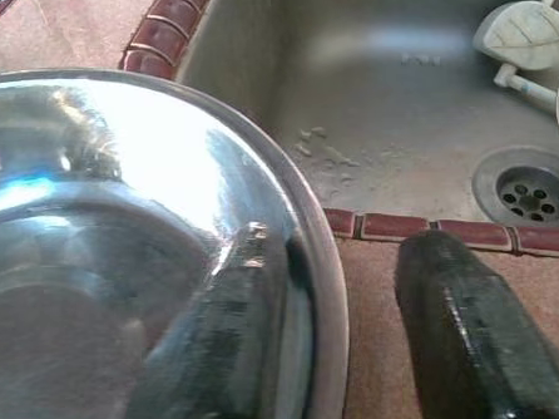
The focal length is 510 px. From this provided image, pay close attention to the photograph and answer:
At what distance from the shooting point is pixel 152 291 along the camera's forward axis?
15.1cm

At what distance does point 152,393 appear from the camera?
60 mm

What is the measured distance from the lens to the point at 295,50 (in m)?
0.397

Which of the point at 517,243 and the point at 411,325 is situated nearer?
the point at 411,325

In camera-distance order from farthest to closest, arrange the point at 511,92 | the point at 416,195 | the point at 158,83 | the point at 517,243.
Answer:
the point at 511,92 → the point at 416,195 → the point at 158,83 → the point at 517,243

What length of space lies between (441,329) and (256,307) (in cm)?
3.0

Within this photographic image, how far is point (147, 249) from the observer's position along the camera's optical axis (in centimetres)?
15.7

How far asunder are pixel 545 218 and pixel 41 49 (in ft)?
1.000

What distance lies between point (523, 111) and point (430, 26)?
0.102 metres

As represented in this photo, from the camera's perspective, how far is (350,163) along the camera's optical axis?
37.1 centimetres

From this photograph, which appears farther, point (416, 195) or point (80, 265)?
point (416, 195)

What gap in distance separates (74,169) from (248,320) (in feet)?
0.379

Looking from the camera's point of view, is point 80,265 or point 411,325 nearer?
point 411,325

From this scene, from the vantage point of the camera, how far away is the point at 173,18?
0.679 ft

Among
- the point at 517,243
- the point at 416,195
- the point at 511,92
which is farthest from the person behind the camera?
the point at 511,92

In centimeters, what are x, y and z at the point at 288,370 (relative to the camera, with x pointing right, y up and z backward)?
(0.2, -2.7, -8.5)

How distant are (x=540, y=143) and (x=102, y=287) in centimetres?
33.1

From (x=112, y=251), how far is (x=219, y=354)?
0.347 ft

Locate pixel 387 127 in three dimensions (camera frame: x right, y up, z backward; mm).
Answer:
(84, 63, -390)

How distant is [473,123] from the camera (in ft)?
1.260

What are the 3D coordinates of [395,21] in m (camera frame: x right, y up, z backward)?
(0.095, 0.154, -0.413)

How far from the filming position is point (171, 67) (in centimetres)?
19.3

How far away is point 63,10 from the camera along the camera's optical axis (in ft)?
0.698
